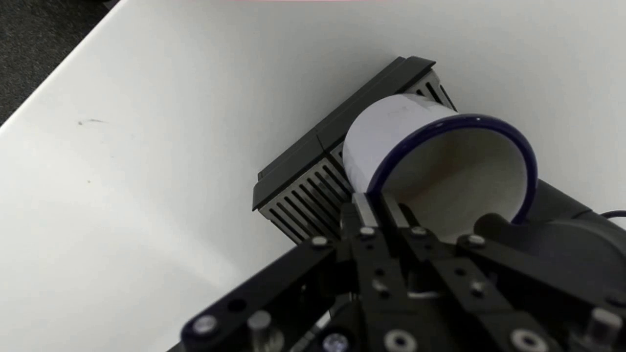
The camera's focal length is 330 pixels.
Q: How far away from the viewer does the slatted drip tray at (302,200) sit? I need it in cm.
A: 25.5 centimetres
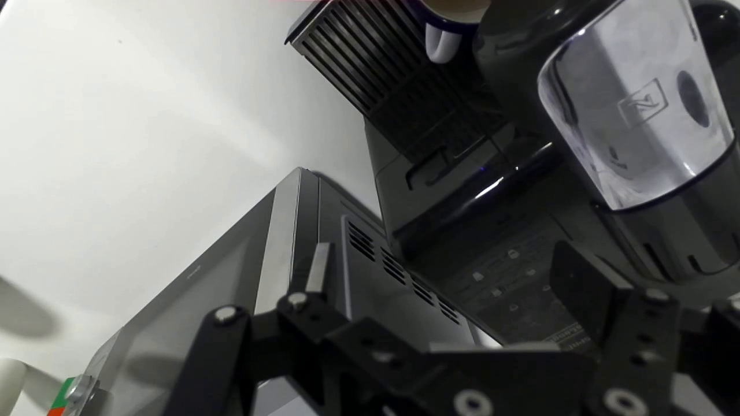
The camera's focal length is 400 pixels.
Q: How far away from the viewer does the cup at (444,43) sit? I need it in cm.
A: 23.4 centimetres
